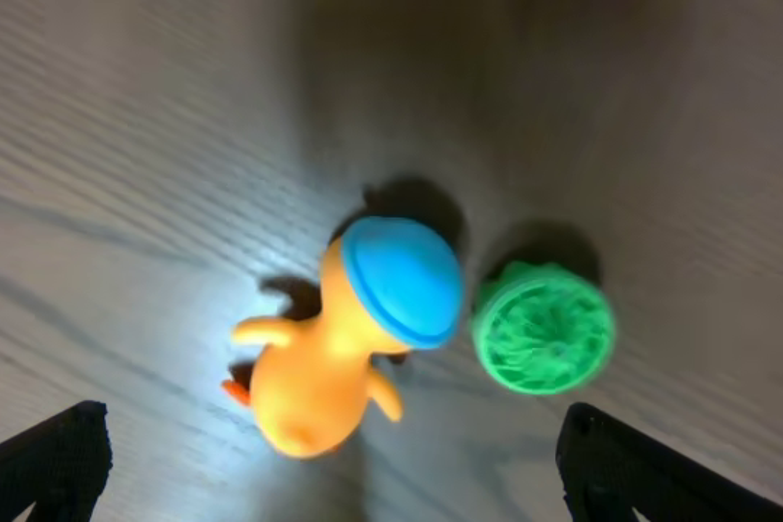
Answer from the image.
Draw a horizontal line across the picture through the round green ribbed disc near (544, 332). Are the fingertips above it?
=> No.
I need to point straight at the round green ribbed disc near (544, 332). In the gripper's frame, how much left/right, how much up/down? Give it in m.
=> You'd move 0.085 m right and 0.032 m down.
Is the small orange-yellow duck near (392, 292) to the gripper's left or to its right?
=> right
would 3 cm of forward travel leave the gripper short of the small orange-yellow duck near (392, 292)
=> Yes
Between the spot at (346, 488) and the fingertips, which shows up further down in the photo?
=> In the photo, the spot at (346, 488) appears further down.
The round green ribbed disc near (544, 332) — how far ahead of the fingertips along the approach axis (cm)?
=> 8.1 cm ahead.
